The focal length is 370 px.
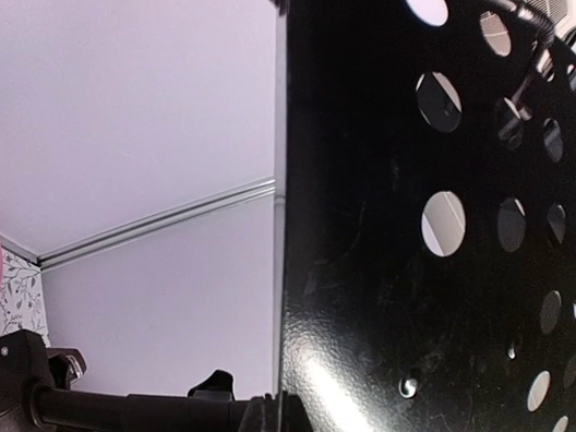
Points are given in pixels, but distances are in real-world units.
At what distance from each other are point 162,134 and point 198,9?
252 millimetres

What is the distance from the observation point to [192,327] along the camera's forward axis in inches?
29.90

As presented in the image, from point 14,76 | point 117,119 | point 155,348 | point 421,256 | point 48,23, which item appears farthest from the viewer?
point 155,348

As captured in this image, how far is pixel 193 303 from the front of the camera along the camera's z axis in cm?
78.1

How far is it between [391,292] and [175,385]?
29.26 inches

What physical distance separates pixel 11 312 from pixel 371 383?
2.493 feet

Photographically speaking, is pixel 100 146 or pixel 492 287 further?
pixel 100 146

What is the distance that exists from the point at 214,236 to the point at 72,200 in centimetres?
33.2

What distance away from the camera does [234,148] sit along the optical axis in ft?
2.421

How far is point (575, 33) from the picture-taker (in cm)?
117.0

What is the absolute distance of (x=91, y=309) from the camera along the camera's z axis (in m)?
0.766

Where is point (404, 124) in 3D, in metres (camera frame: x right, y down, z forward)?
(0.033, -0.026, 0.100)

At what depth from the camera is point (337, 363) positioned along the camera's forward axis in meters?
0.093

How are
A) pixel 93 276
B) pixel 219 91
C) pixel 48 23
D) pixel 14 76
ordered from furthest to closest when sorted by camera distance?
pixel 93 276, pixel 219 91, pixel 14 76, pixel 48 23

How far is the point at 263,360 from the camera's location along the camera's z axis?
0.734 meters

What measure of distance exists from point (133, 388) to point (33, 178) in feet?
1.574

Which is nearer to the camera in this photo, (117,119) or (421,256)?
(421,256)

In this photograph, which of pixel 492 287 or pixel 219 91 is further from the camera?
pixel 219 91

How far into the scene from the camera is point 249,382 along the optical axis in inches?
28.12

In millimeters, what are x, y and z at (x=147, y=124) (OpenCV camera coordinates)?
(-231, -152, 575)

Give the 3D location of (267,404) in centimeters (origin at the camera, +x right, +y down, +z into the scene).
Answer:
(-0.5, 4.7, 8.5)

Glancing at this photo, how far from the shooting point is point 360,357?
95mm

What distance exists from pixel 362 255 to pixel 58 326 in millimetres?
896
